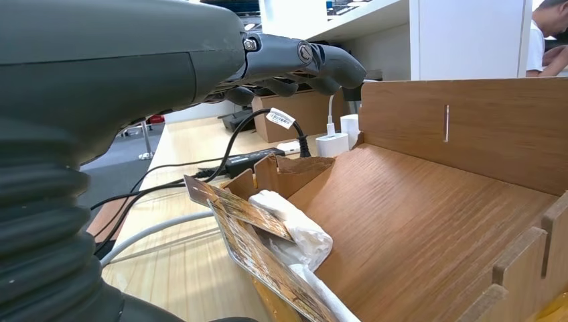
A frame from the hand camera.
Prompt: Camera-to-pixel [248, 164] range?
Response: 20.1 inches, roughly.

